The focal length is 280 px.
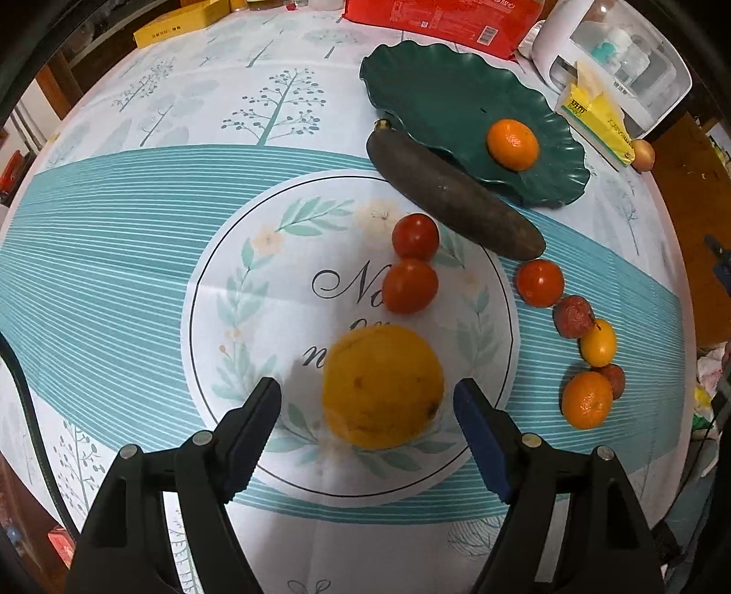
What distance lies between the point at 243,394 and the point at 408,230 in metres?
0.123

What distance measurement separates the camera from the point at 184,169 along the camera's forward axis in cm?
16.0

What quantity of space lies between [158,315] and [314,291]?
9.7 cm

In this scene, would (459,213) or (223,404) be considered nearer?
(223,404)

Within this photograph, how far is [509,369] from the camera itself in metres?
0.157

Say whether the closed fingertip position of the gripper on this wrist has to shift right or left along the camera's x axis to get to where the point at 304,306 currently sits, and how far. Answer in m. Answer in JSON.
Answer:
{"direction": "left", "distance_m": 0.032}

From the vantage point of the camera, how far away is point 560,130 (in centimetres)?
21.2

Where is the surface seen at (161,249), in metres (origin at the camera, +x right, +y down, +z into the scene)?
(-0.130, -0.039, 0.144)

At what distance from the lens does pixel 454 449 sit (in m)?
0.141

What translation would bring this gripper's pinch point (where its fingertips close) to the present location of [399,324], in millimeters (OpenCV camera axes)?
(20, -27, 23)

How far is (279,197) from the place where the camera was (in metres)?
0.163

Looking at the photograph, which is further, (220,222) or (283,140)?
(283,140)

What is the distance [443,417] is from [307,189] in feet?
0.529

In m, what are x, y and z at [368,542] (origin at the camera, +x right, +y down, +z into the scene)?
(0.002, 0.134, 0.121)

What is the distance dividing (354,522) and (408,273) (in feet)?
0.459

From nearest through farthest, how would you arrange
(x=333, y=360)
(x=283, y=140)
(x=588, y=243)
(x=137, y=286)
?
(x=333, y=360)
(x=137, y=286)
(x=283, y=140)
(x=588, y=243)

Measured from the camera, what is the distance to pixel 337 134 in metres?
0.182

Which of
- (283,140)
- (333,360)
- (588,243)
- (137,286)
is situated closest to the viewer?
(333,360)

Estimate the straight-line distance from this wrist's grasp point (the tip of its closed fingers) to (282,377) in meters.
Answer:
0.043

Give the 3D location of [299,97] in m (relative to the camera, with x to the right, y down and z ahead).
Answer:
(-0.056, -0.185, 0.189)

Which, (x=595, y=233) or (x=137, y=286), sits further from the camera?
(x=595, y=233)

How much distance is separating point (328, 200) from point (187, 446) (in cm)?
15.2

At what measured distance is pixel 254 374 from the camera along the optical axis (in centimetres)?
13.7

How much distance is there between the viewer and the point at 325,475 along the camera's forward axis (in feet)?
0.424

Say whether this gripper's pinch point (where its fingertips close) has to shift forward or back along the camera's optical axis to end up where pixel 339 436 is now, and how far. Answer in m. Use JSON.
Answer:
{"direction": "back", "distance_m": 0.024}

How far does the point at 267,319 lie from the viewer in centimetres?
14.5

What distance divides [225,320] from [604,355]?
248 millimetres
